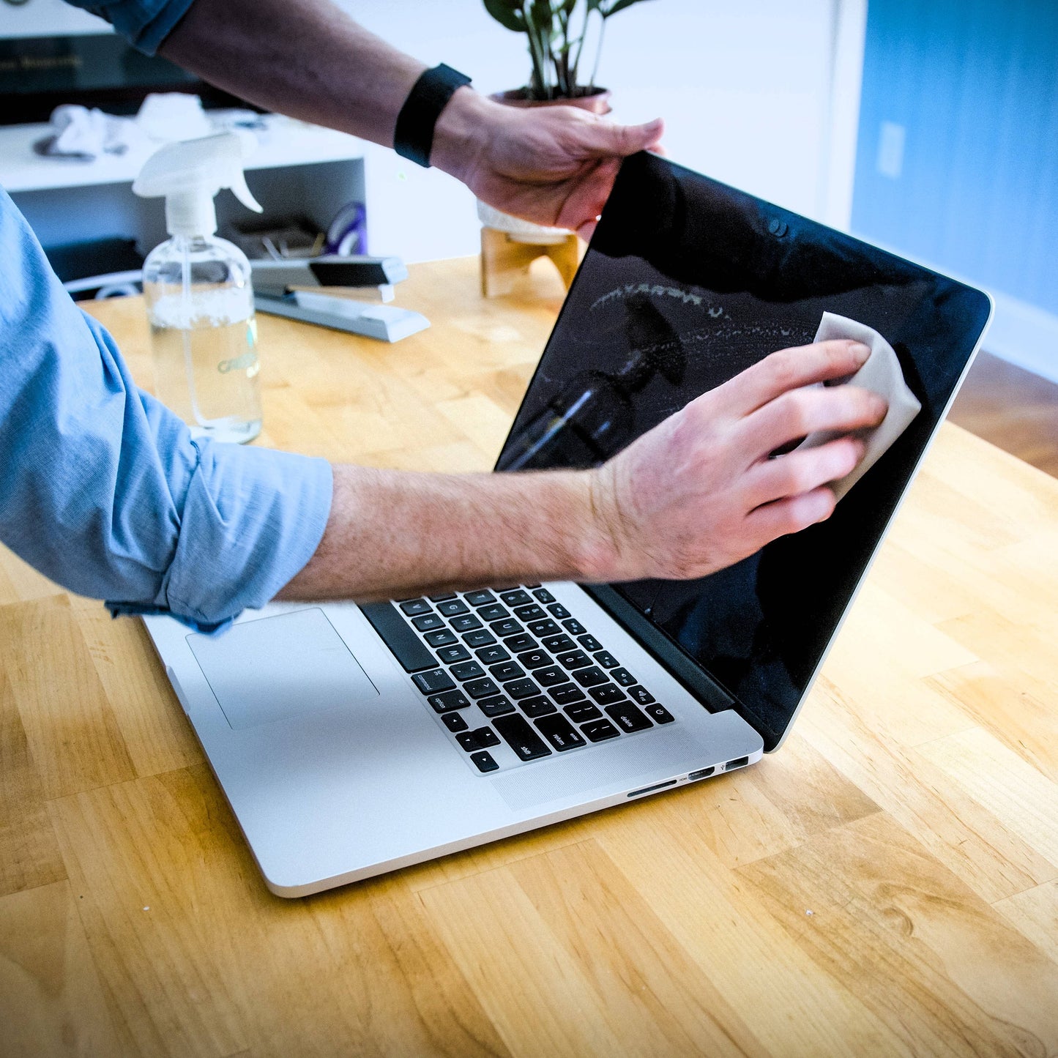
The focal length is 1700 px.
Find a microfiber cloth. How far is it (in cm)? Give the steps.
Position in the image: (876, 382)
Edges: (863, 325), (872, 465)
Apparent size = √((872 − 863)² + (465 − 325)²) = 140 px
Actual size ≈ 6.2 cm
Depth = focal length × actual size / apparent size = 1700 × 6.2 / 140 = 75.3 cm
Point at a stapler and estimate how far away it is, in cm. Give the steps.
Position in the image: (332, 304)
Edges: (252, 275), (427, 320)
Apparent size = √((427 − 252)² + (320 − 275)²) = 181 px
Actual size ≈ 13.8 cm
Depth = focal length × actual size / apparent size = 1700 × 13.8 / 181 = 129.6 cm
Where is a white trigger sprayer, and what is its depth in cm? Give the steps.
Position in the image: (202, 291)
Edges: (190, 140), (217, 439)
Apparent size = √((217 − 190)² + (439 − 140)²) = 300 px
Actual size ≈ 19.3 cm
Depth = focal length × actual size / apparent size = 1700 × 19.3 / 300 = 109.4 cm
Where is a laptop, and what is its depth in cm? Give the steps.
Position in the image: (577, 655)
Edges: (266, 877), (907, 261)
Apparent size = √((907 − 266)² + (877 − 261)²) = 889 px
Actual size ≈ 42.6 cm
Depth = focal length × actual size / apparent size = 1700 × 42.6 / 889 = 81.5 cm
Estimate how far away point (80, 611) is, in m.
0.91
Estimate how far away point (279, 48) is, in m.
1.08
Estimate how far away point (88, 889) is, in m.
0.73
